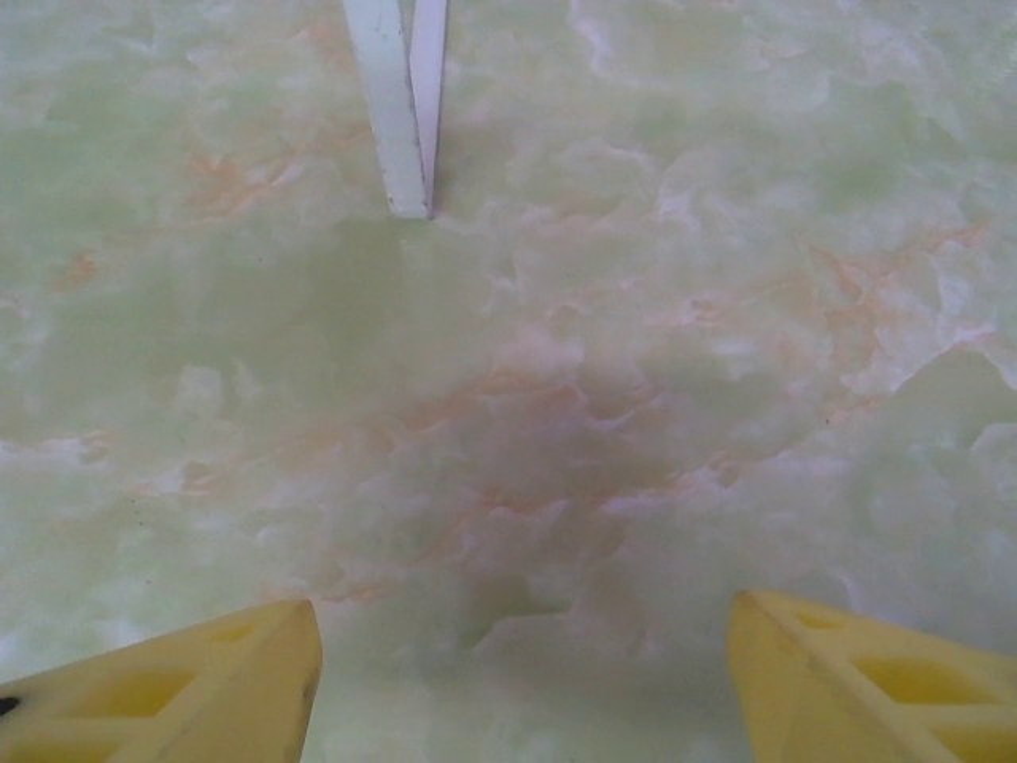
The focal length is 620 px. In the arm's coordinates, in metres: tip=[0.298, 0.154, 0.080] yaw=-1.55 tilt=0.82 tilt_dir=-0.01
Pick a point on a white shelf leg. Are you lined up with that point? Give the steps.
White shelf leg: at (401, 78)
Going straight down, the gripper lands at: (515, 628)
Offset right in the image ≈ -0.026 m
Offset up in the image ≈ 0.118 m
Image right, in the arm's axes = (cos(yaw), sin(yaw)) = (cos(-1.55), sin(-1.55)) = (0.021, -1.000)
Image up, in the arm's axes = (-sin(yaw), cos(yaw)) = (1.000, 0.021)
Move = offset right × image right + offset up × image up = -0.026 × (0.021, -1.000) + 0.118 × (1.000, 0.021) = (0.117, 0.028) m
New position = tip + move = (0.298, 0.154) + (0.117, 0.028) = (0.415, 0.182) m
Length of the move = √(0.117² + 0.028²) = 0.120 m
Lined up (within 0.02 m)? 0.120 ≥ 0.02, so no
